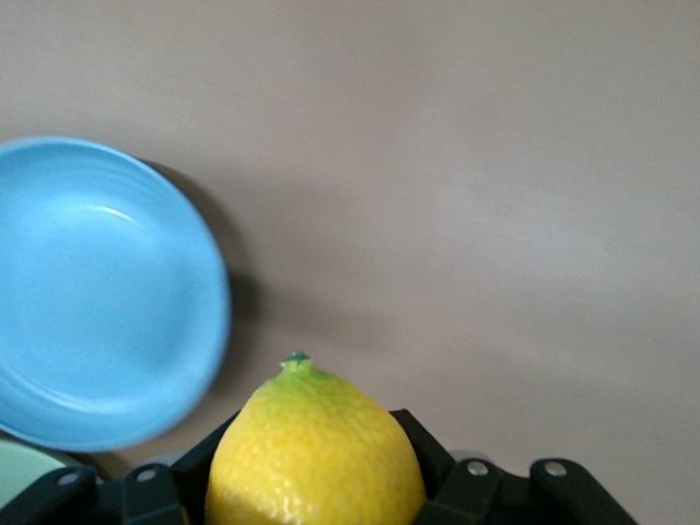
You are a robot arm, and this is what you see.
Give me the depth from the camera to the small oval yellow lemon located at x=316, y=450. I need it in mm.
~100 millimetres

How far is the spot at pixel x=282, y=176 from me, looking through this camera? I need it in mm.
~270 millimetres

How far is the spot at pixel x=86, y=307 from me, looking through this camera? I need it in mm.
~279 millimetres

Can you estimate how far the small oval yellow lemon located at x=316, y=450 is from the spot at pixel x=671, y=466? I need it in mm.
~313 millimetres

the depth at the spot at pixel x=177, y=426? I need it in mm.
~295 millimetres

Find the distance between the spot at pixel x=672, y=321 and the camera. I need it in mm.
~277 millimetres

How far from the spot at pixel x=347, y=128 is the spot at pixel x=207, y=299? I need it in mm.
~139 millimetres

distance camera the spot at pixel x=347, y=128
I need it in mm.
~265 millimetres

